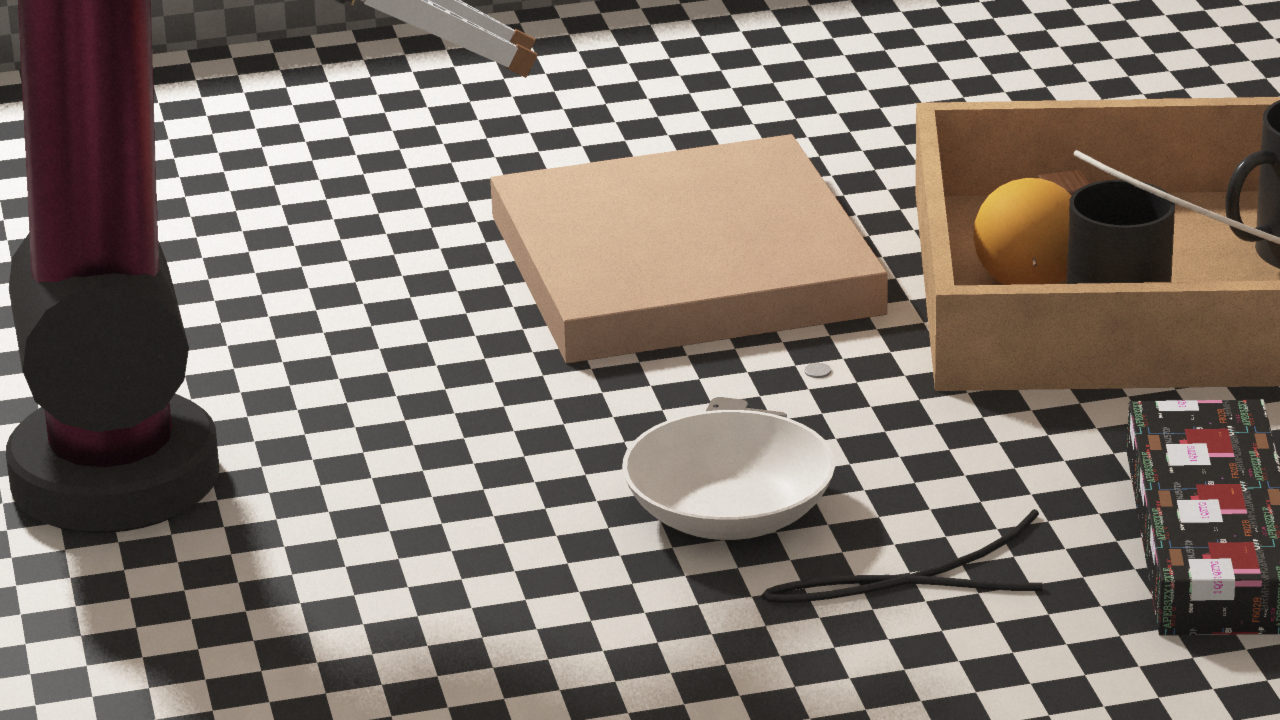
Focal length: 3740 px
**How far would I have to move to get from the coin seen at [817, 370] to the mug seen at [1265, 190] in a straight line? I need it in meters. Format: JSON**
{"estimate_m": 0.36}

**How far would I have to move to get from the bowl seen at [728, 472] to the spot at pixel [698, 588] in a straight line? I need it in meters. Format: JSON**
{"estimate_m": 0.13}

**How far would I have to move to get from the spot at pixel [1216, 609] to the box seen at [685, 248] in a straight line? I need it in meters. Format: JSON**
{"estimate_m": 0.56}

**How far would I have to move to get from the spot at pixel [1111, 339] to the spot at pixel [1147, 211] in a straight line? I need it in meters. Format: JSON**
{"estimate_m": 0.11}

